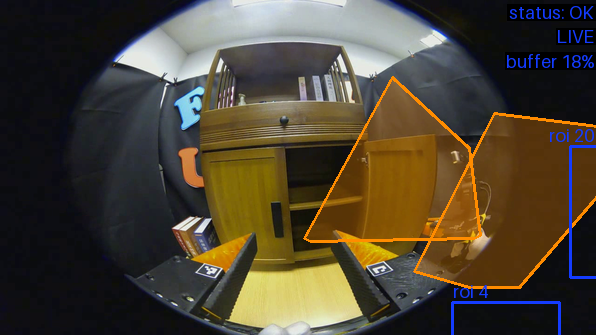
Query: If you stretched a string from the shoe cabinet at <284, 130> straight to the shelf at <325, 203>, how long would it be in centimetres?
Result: roughly 29.8 cm
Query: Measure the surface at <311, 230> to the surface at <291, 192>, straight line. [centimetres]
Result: roughly 30.1 cm
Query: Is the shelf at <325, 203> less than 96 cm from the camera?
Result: yes
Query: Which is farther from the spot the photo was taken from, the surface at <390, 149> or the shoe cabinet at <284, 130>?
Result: the shoe cabinet at <284, 130>
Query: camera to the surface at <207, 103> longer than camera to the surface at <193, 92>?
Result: no
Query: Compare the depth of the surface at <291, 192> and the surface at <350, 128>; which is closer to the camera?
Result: the surface at <350, 128>
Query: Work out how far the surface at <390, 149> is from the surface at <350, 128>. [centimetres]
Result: roughly 16.4 cm
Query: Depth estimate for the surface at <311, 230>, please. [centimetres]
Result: roughly 74.2 cm
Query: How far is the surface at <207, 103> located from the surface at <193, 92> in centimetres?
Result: roughly 64.3 cm
